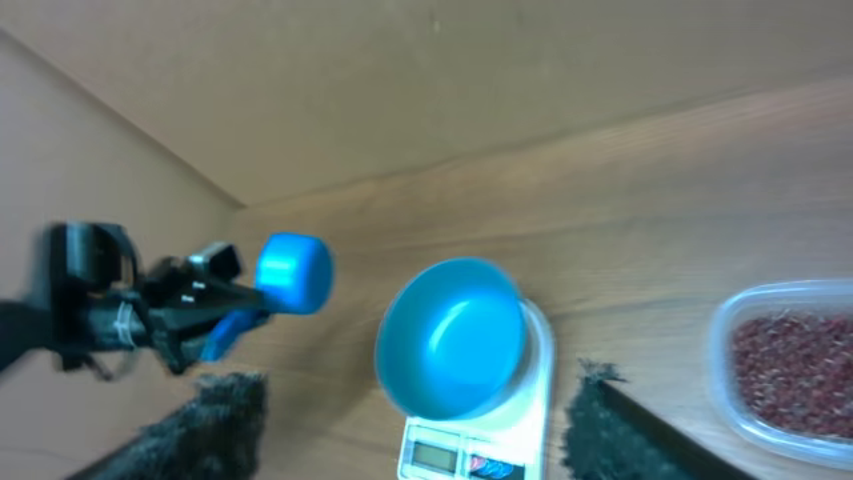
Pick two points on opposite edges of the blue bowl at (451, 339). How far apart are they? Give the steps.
Real size ≈ 16.8 cm
Edge pixels: (414, 415), (490, 262)
Size in the image = √((490 - 414)² + (415 - 262)²) = 171 px
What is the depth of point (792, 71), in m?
0.463
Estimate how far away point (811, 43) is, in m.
0.434
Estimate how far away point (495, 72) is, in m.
0.559
